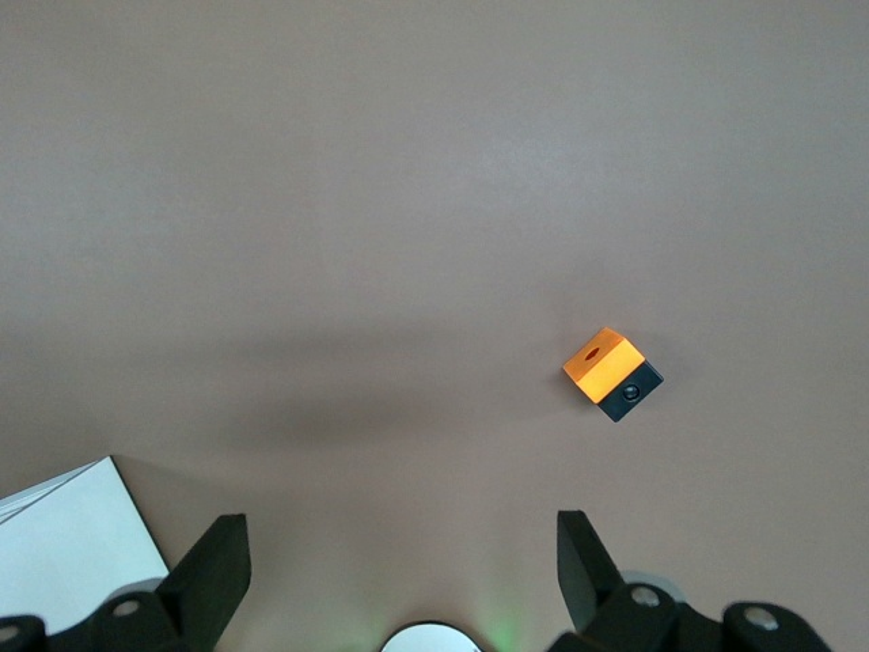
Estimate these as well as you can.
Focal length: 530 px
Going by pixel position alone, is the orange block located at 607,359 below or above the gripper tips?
Above.

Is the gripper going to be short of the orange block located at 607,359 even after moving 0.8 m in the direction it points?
No.

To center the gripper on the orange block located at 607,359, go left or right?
Right.

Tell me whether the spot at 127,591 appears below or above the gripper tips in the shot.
Below.

